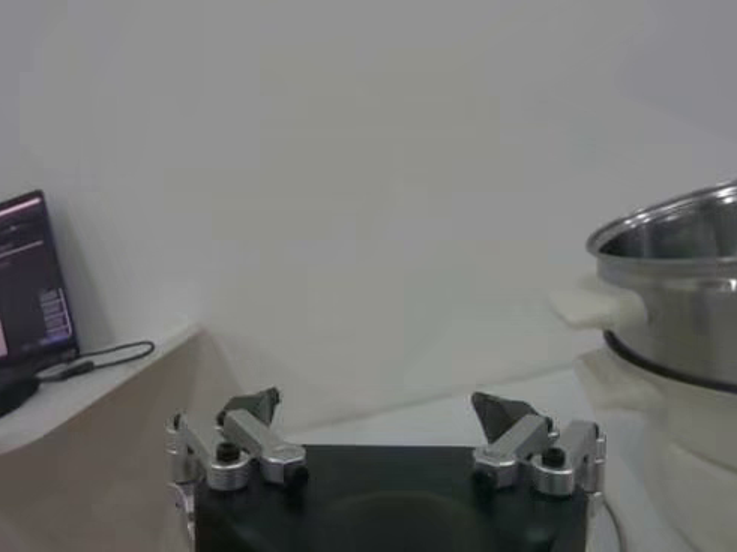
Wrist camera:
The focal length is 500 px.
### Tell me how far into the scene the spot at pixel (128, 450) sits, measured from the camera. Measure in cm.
79.3 centimetres.

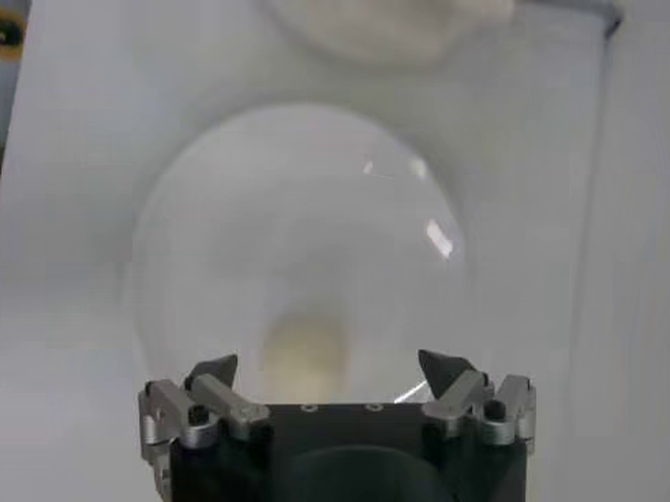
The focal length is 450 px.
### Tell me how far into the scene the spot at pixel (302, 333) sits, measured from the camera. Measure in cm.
40.6 centimetres.

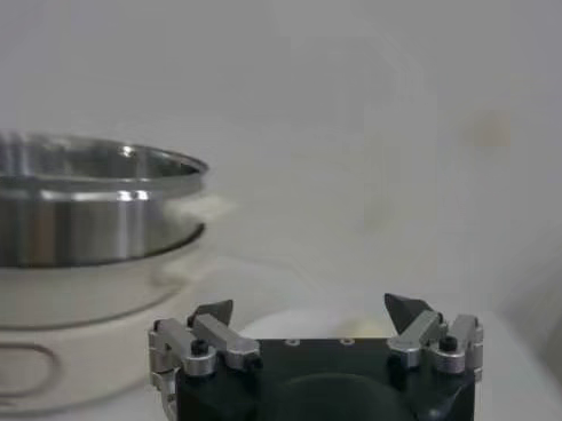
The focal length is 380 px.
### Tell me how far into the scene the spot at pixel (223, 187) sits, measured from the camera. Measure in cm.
71.3 centimetres.

